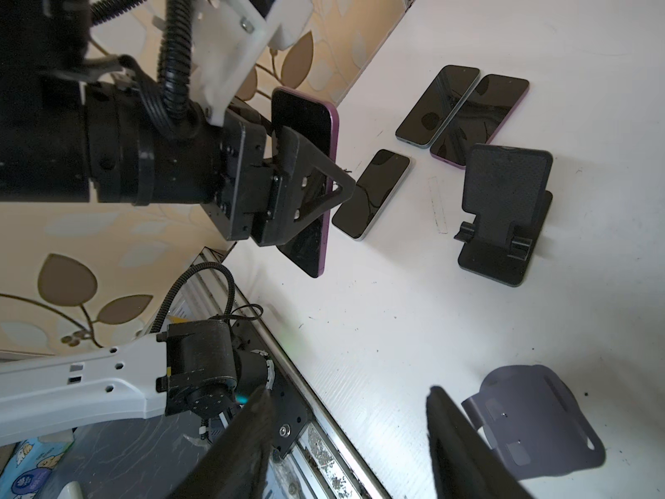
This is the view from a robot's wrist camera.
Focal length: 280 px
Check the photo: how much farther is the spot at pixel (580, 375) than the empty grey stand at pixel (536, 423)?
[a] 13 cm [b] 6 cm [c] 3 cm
[b] 6 cm
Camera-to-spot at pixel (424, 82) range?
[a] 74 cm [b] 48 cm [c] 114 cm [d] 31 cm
[b] 48 cm
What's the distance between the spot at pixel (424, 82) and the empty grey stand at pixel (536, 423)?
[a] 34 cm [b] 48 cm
[b] 48 cm
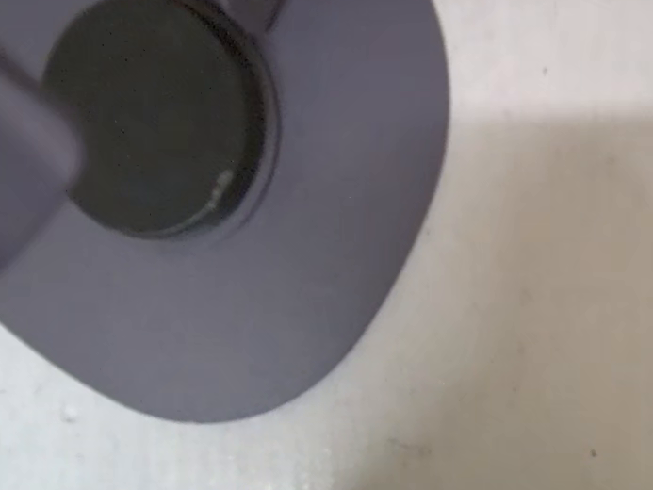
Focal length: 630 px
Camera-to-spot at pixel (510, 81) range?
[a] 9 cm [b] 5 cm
[a] 9 cm
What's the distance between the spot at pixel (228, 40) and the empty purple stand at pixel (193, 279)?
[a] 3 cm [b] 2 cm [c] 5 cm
[a] 3 cm
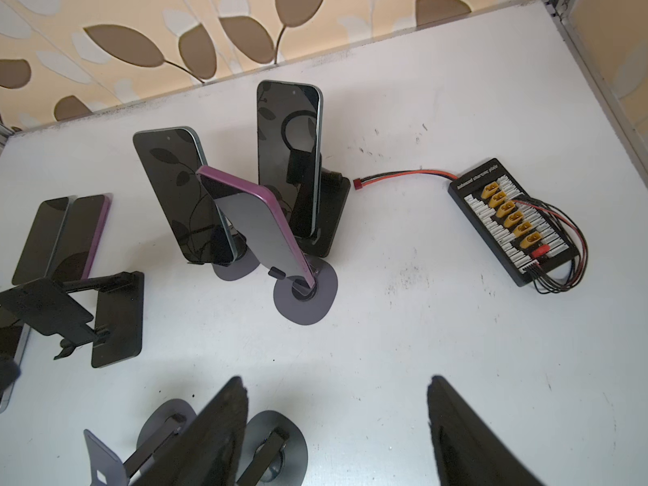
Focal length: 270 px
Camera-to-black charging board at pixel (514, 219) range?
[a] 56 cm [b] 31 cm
[b] 31 cm
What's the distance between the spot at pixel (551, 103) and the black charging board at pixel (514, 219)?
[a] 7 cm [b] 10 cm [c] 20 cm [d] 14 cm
[c] 20 cm
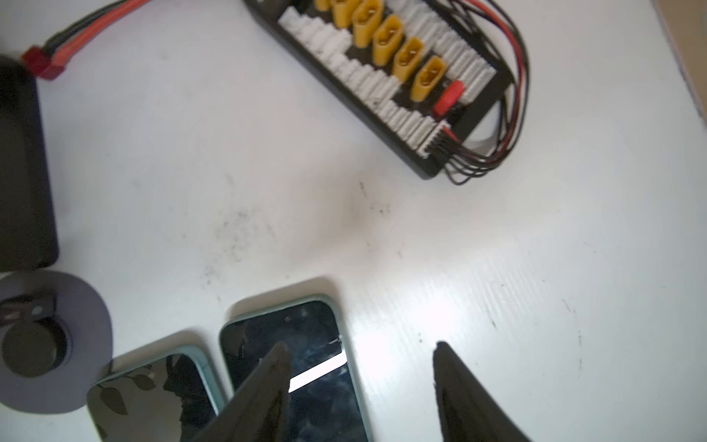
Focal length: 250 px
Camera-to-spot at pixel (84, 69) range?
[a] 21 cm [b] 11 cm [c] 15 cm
[c] 15 cm
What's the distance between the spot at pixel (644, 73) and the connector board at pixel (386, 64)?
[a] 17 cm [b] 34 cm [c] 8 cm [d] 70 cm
[a] 17 cm
